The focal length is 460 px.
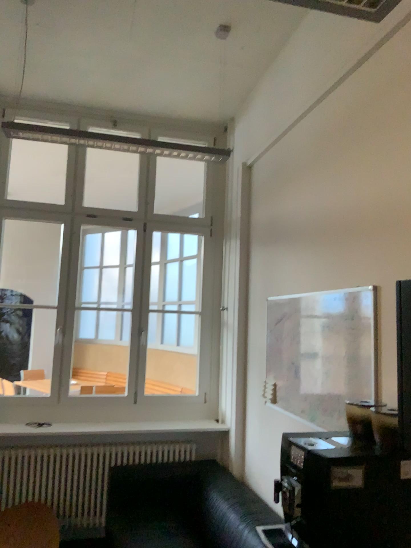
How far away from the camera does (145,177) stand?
13.1 ft

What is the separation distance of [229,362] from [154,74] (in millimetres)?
2275

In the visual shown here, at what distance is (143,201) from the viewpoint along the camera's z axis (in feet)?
13.3

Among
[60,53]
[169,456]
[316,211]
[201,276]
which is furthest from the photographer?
[201,276]

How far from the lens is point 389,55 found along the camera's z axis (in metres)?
1.90

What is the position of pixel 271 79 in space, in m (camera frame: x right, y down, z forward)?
(0.47, -1.32, 3.18)

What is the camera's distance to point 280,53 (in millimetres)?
3016

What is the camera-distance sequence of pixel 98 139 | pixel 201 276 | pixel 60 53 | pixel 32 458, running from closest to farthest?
pixel 98 139 < pixel 60 53 < pixel 32 458 < pixel 201 276

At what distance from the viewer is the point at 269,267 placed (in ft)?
9.98

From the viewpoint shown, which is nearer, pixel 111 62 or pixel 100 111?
pixel 111 62

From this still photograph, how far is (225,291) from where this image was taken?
12.7 ft

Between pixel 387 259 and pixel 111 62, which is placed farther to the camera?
pixel 111 62

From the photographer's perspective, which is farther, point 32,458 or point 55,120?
point 55,120

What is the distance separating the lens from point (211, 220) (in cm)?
418

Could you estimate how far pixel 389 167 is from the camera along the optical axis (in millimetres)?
1883

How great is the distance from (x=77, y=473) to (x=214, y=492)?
1.22 m

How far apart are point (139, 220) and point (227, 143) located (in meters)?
1.08

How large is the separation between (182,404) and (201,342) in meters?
0.57

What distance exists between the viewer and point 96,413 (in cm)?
372

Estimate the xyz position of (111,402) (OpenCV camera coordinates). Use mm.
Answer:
(-776, 1117, 3787)

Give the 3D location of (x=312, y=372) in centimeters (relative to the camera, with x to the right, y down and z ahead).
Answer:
(56, 54, 237)

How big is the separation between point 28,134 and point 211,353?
2.34m

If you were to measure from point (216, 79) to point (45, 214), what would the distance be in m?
1.78
